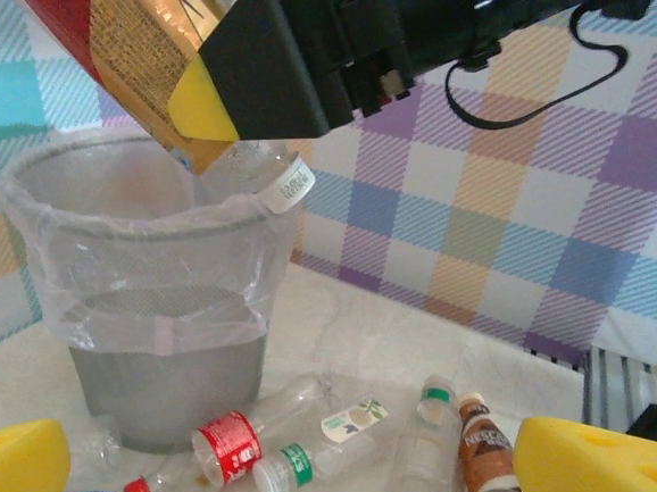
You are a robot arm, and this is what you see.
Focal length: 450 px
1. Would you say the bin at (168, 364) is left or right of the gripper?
left
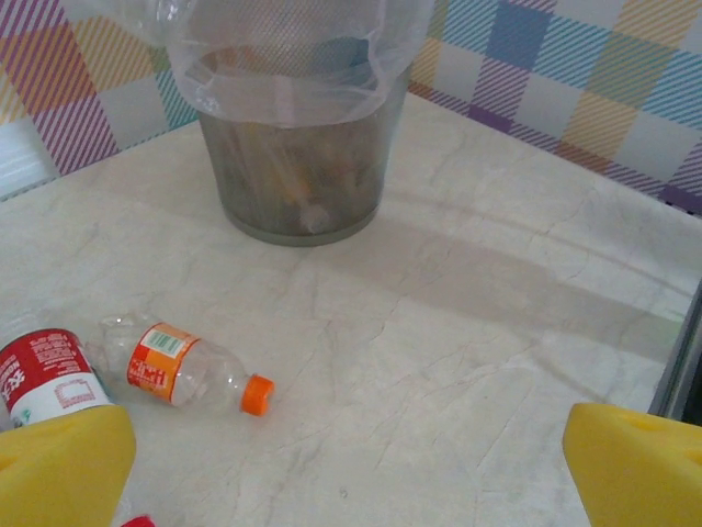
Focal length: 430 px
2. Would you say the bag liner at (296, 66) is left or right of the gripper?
left
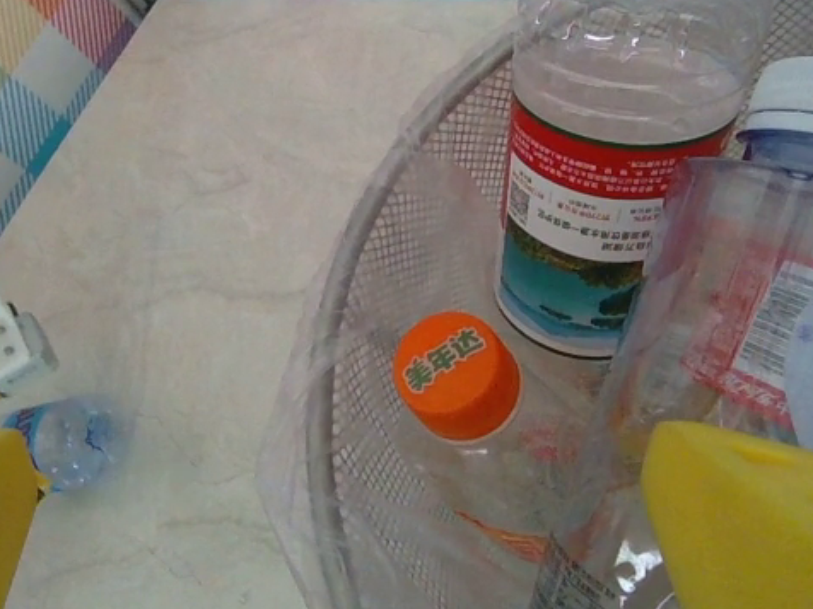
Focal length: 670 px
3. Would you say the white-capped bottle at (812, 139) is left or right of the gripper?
right
